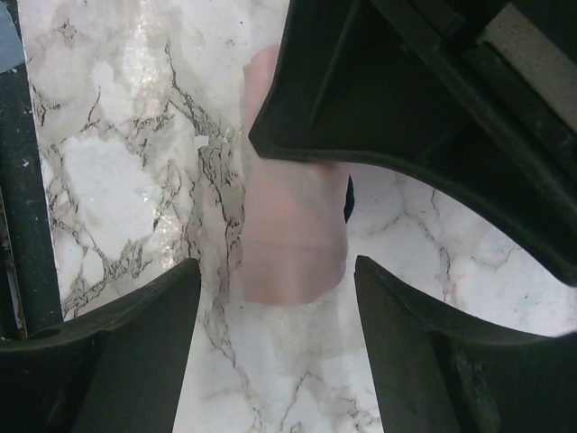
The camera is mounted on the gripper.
Q1. Which is the more faraway one, pixel x=38, y=90 or pixel x=446, y=313?
A1. pixel x=38, y=90

Q2. Between pixel x=127, y=199 and pixel x=169, y=327, what's closest to the camera?
A2. pixel x=169, y=327

Q3. From where this photo was taken, how far away is pixel x=296, y=318? (Unit: cm) Number only.
A3. 18.6

Q4. Pixel x=488, y=27 — depth? (Unit: cm) Number only.
A4. 6.3

Q5. Estimate depth: pixel x=120, y=205. (Unit: cm) Number only.
A5. 16.6

Q6. How far apart are pixel x=296, y=318 and pixel x=169, y=327 in real space, point to point? (Unit: cm) Number only.
A6. 8.9

